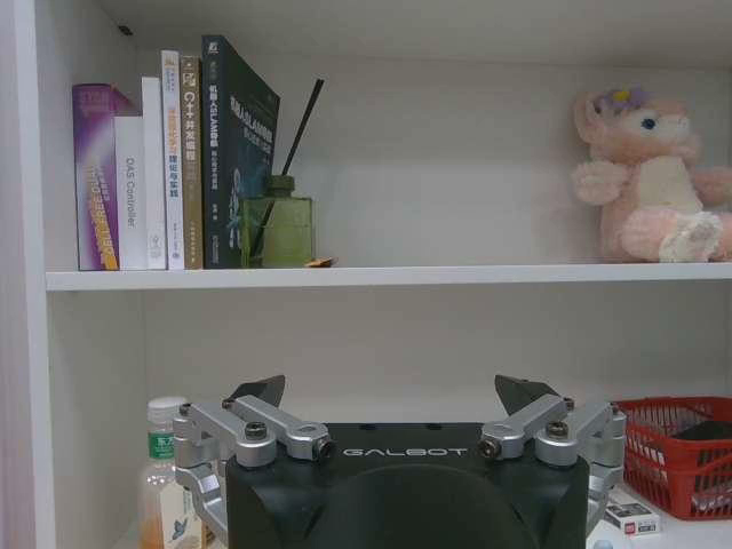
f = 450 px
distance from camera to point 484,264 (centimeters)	71.9
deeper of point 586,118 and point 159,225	point 586,118
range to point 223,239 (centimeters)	50.1
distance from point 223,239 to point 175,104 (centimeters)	15.5
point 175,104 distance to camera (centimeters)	48.7
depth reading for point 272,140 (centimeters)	67.0
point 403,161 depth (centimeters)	70.3
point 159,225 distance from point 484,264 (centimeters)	47.5
